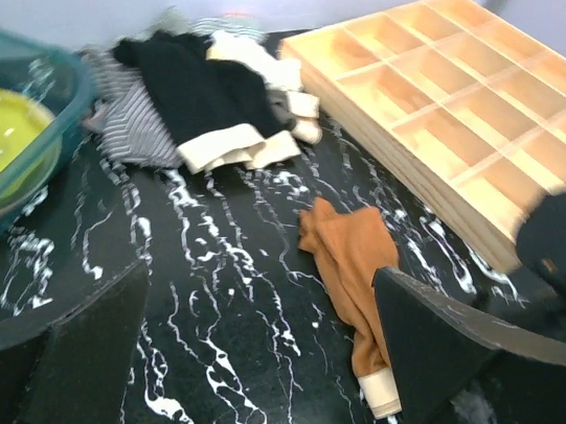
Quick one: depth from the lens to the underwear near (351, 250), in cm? The image puts the underwear near (351, 250) at a depth of 44.5 cm.
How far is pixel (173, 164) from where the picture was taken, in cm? The distance from the camera to pixel (173, 164) is 48.1 cm.
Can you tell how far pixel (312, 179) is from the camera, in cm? In this image, the depth of pixel (312, 179) is roughly 52.4 cm.
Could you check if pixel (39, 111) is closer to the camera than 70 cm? Yes.
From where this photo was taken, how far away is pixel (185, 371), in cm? From the lens, pixel (185, 371) is about 35.8 cm away.
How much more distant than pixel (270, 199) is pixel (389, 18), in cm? The depth offset of pixel (389, 18) relative to pixel (270, 199) is 23.3 cm.
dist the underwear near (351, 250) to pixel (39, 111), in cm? Pixel (39, 111) lies at a distance from the underwear near (351, 250) of about 39.9 cm.
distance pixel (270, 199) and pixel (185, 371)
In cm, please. distance from pixel (270, 199) to pixel (185, 371) is roughly 21.9 cm
